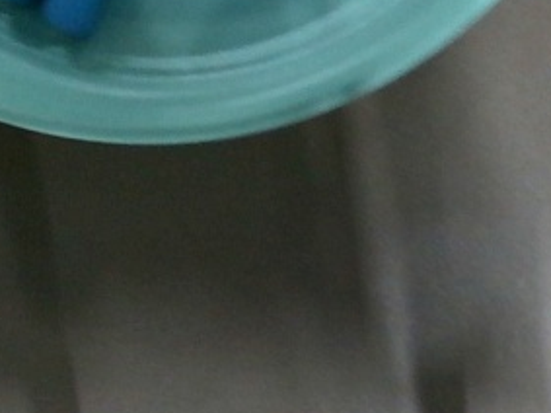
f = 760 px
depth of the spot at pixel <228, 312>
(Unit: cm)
Its depth is about 18.2 cm.

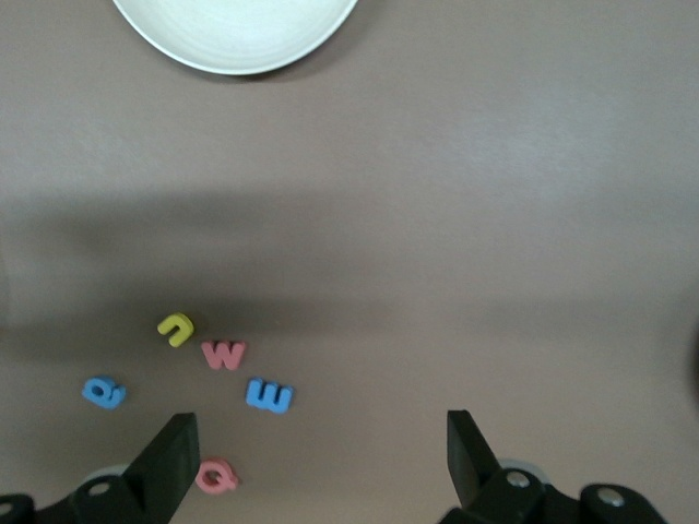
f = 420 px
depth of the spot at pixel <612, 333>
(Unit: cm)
Its depth is about 34.4 cm.

